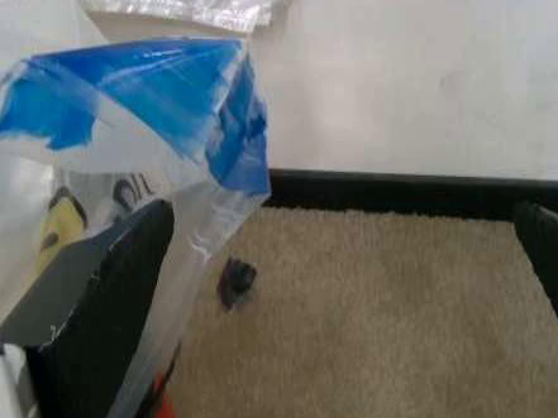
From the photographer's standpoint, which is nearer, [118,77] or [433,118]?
[118,77]

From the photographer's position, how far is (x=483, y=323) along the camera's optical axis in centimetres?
46.0

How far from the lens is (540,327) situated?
449 mm

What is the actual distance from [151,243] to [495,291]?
1.587 feet

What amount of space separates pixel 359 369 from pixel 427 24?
291 millimetres

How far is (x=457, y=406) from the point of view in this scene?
409mm

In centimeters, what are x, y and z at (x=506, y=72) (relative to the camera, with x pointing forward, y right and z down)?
(44.7, 25.7, -11.6)

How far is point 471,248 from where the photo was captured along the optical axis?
1.719 ft

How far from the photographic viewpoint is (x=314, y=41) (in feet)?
1.535

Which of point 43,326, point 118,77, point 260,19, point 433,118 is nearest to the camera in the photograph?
point 43,326

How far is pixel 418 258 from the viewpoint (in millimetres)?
523

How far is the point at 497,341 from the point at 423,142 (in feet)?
0.644

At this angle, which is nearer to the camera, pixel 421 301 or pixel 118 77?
pixel 118 77

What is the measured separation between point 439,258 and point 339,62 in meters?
0.227

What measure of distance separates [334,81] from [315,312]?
209 mm

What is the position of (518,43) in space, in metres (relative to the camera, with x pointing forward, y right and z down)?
(0.429, 0.260, -0.135)

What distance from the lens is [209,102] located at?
0.186 metres

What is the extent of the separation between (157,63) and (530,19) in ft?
1.337

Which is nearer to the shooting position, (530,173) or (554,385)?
(554,385)

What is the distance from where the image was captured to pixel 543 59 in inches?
17.08

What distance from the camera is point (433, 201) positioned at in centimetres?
54.5

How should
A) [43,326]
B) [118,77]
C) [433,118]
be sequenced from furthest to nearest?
1. [433,118]
2. [118,77]
3. [43,326]

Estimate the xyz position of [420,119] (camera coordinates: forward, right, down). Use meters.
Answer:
(0.495, 0.174, -0.083)
